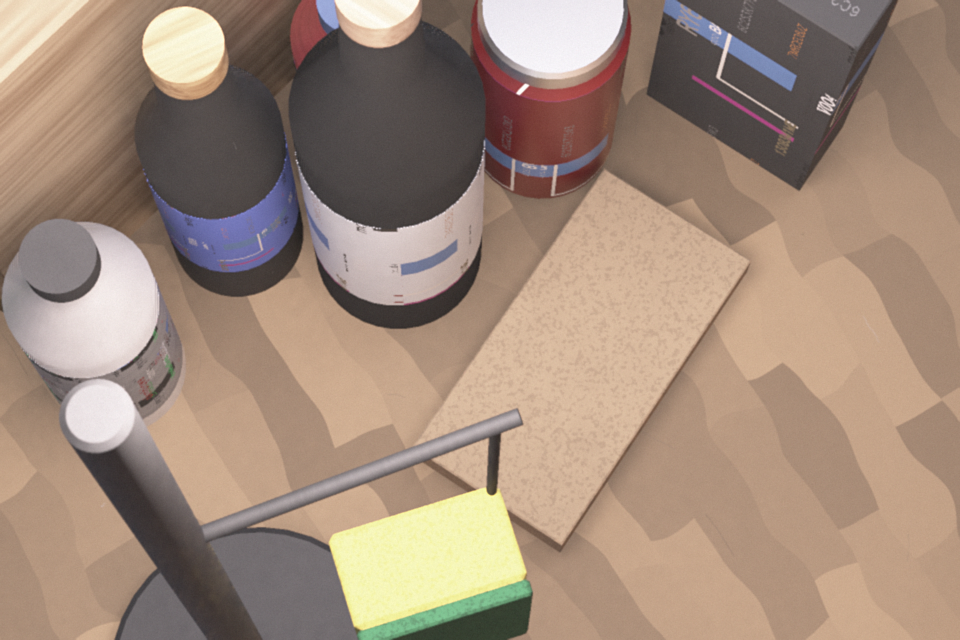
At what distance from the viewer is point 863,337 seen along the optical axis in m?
1.114

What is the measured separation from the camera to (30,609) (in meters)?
1.078

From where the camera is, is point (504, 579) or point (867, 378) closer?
point (504, 579)

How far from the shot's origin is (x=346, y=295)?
1.085 m

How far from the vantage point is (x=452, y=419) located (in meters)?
1.081

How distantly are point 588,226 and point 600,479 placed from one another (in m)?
0.116

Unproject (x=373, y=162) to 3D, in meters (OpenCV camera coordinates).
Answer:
(-0.040, -0.059, 0.918)

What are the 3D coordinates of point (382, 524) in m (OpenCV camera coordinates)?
(-0.034, 0.071, 0.849)

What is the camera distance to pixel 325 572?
3.507 feet

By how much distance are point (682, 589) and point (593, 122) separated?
0.210 m

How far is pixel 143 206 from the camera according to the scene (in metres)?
1.109

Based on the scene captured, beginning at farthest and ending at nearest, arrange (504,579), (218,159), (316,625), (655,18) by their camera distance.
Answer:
(655,18) → (316,625) → (218,159) → (504,579)

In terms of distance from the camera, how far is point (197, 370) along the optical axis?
110.7 centimetres

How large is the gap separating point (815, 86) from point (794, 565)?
21.6 cm

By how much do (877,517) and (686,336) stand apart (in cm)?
11.7

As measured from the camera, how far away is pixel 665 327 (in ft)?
3.587

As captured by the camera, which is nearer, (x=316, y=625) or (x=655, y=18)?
(x=316, y=625)

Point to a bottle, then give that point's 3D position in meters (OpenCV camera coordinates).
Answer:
(216, 159), at (-0.103, -0.063, 0.963)
